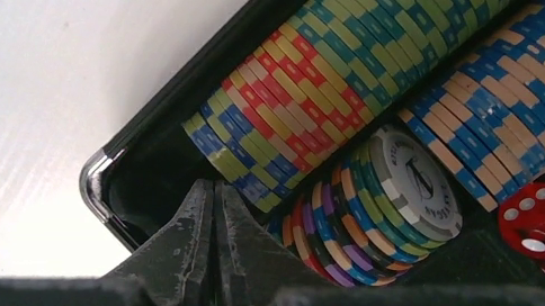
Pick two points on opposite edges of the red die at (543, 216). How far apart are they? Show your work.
Physical size ≈ 2.4 cm
Edge pixels: (543, 183), (543, 260)
Apparent size = 260 - 183 = 77 px
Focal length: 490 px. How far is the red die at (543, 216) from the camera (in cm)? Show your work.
Distance from the camera = focal length · physical size / apparent size = 490 · 2.4 / 77 = 15.3 cm
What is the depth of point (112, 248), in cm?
20.2
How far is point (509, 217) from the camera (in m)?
0.147
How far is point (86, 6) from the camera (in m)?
0.184
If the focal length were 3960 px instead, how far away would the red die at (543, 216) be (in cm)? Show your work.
Distance from the camera = focal length · physical size / apparent size = 3960 · 2.4 / 77 = 123.4 cm
